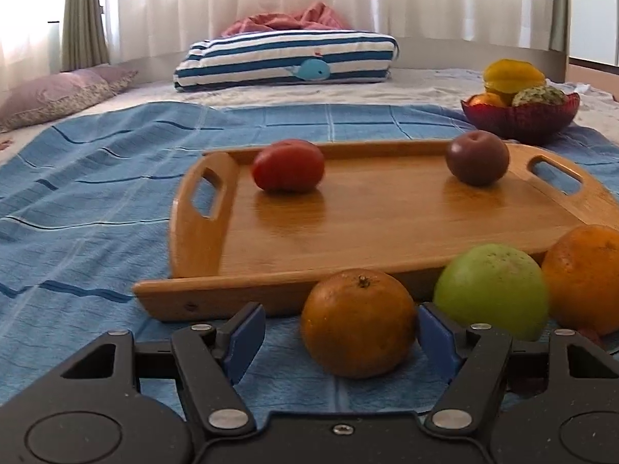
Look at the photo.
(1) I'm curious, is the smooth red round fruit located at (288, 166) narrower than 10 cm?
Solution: yep
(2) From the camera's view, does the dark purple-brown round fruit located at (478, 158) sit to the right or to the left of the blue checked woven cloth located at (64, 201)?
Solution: right
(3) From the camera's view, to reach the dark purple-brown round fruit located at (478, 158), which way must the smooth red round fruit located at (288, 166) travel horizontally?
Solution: right
